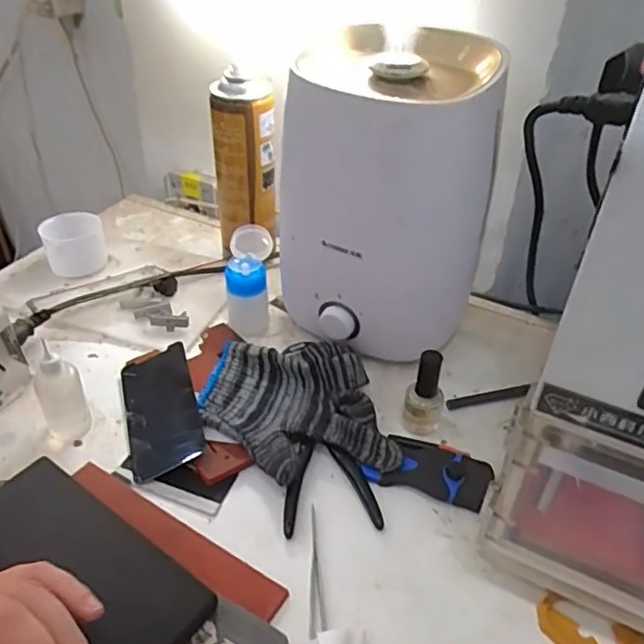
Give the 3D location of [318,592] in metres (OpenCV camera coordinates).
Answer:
(-0.002, 0.184, 0.409)

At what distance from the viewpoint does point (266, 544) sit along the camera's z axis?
0.437 metres

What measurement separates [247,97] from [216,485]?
37.0 cm

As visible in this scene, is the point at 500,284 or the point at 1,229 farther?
the point at 1,229

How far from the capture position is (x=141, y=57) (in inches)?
33.32

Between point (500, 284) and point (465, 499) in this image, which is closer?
point (465, 499)

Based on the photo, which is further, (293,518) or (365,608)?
(293,518)

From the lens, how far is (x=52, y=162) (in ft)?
4.205

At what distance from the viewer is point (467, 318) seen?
2.136 feet

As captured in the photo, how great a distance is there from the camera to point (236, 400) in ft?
1.708

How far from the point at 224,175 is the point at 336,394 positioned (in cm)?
28.4

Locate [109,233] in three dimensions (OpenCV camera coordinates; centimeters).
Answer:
(-26.8, -11.2, 76.3)

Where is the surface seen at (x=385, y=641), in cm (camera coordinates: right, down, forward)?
(4.1, 20.5, 38.4)

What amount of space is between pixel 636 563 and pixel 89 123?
1120 mm

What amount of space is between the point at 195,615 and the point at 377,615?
0.386ft

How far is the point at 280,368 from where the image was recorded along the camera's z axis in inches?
21.59

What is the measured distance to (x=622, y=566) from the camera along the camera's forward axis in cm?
38.1

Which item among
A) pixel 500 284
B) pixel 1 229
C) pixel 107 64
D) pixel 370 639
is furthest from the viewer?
pixel 1 229

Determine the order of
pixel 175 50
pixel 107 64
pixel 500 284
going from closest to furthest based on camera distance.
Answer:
pixel 500 284 → pixel 175 50 → pixel 107 64

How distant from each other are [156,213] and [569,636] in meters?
0.674

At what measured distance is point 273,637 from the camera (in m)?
0.380

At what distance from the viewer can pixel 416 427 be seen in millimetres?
520

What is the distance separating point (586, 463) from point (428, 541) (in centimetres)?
14.8
